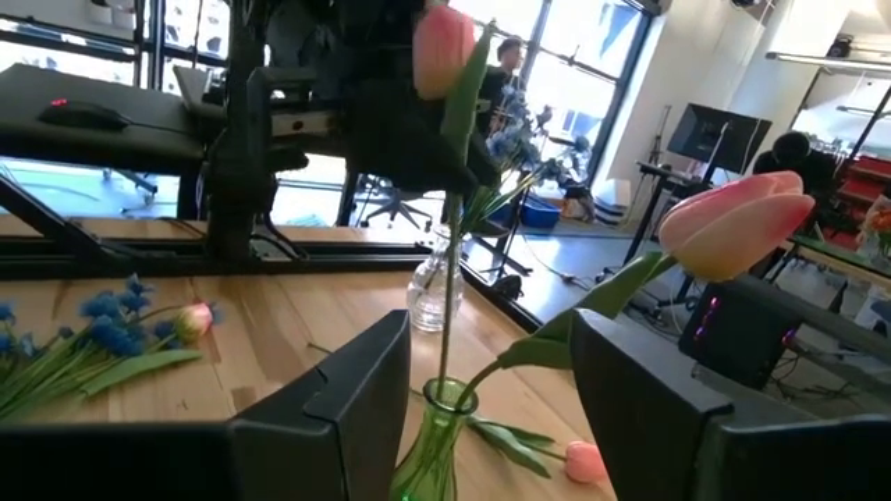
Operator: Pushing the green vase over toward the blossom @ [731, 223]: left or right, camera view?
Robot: right
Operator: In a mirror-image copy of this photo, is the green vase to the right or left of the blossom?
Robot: right
